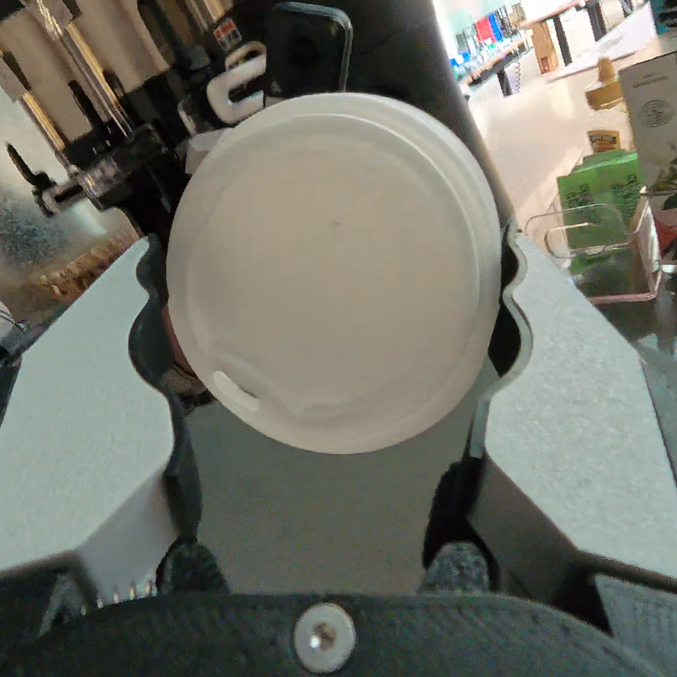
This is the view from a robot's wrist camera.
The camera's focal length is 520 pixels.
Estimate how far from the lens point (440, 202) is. The distance between the lens and point (440, 202) is 11.3 cm.
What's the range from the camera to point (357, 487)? Point (357, 487) has a depth from the camera of 33.4 cm.
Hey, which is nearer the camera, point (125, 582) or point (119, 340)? For point (125, 582) versus point (119, 340), closer to the camera is point (125, 582).
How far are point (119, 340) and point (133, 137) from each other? A straight line from point (119, 340) to point (133, 137) would be 61.3 cm long.
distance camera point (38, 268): The camera depth at point (38, 268) is 131.5 cm.
